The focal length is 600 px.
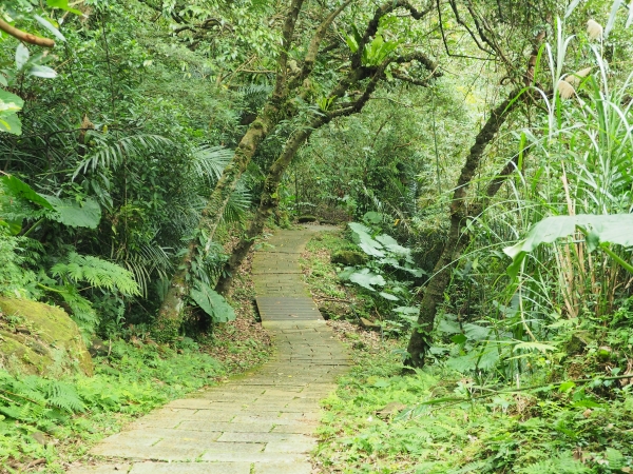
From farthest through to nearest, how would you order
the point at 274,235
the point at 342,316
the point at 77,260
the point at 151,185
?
1. the point at 274,235
2. the point at 342,316
3. the point at 151,185
4. the point at 77,260

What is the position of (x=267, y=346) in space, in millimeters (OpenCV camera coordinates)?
(-705, 1570, 8680)

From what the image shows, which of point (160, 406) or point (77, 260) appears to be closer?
point (160, 406)

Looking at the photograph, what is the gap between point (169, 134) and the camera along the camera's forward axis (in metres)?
6.44

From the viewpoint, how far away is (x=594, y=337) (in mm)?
2139

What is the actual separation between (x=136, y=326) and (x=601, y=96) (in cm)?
562

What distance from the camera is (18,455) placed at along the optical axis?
9.05 feet

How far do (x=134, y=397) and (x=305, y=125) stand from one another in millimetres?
4096

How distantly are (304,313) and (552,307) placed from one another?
8.03m

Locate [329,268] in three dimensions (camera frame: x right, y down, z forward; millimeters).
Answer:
(275, 649, 12578)

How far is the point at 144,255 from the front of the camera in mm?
6758

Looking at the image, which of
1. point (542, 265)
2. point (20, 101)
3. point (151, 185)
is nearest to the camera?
point (20, 101)

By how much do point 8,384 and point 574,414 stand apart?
291 cm

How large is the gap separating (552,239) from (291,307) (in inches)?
371

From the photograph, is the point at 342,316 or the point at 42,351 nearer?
the point at 42,351

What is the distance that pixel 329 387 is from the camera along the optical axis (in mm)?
6121

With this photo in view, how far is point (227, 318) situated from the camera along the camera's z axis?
24.6 feet

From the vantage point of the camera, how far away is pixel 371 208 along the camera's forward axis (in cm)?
1444

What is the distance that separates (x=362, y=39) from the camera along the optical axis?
23.3 ft

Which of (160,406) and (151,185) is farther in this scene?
(151,185)

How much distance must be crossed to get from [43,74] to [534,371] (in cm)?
247

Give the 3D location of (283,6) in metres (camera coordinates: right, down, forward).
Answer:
(-0.49, -3.39, 8.87)

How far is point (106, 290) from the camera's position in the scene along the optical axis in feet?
20.4
